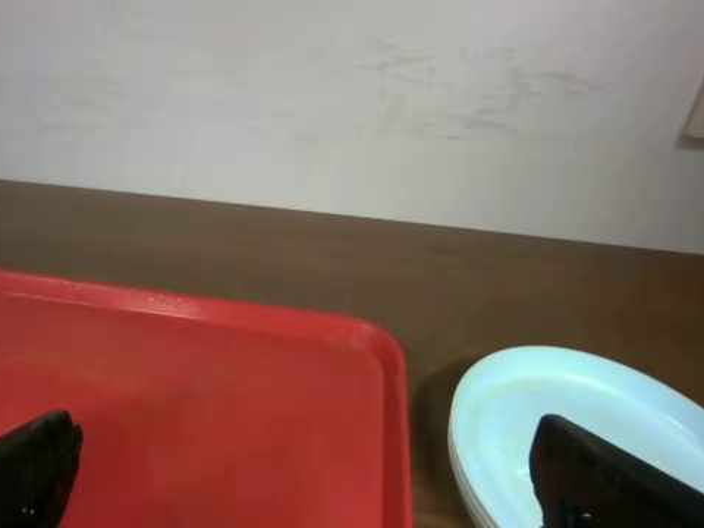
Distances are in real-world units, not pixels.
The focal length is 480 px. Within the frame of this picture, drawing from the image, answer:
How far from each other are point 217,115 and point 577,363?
1.550 feet

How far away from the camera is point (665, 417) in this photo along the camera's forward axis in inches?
13.08

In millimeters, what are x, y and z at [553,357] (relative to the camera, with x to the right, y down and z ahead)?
(142, 66, 355)

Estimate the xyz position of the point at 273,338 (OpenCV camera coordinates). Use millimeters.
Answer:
(-65, 61, 387)

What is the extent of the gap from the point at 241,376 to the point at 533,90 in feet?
1.484

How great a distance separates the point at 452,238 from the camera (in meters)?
0.608

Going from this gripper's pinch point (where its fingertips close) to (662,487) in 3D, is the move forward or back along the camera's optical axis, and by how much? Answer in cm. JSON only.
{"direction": "back", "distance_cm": 2.5}

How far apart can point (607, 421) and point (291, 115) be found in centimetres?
44.9

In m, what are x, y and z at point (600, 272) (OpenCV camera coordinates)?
(0.280, 0.009, 0.570)

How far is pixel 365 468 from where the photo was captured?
11.37 inches

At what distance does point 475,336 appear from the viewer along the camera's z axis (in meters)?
0.428

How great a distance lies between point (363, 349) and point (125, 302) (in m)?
0.208

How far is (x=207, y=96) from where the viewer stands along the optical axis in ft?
1.868

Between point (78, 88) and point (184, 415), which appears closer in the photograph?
point (184, 415)

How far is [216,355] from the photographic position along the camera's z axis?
1.182 feet

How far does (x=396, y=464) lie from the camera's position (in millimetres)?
283

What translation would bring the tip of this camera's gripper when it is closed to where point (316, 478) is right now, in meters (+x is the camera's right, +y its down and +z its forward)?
(-0.011, 0.091, 0.183)

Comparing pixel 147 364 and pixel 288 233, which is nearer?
pixel 147 364

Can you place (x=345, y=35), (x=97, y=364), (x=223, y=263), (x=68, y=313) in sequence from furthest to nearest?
(x=345, y=35) → (x=223, y=263) → (x=68, y=313) → (x=97, y=364)

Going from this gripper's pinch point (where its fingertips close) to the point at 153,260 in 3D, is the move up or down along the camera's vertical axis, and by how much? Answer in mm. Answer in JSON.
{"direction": "up", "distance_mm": 38}

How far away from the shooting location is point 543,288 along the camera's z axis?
20.43 inches

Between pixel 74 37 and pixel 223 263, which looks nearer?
pixel 223 263

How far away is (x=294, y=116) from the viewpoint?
57.8 cm

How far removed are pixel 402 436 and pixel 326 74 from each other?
0.422 meters

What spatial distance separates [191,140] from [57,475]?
57.2 cm

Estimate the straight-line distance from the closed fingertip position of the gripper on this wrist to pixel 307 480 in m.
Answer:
0.204

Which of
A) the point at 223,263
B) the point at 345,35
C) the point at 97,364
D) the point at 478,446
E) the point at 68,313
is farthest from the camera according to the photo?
the point at 345,35
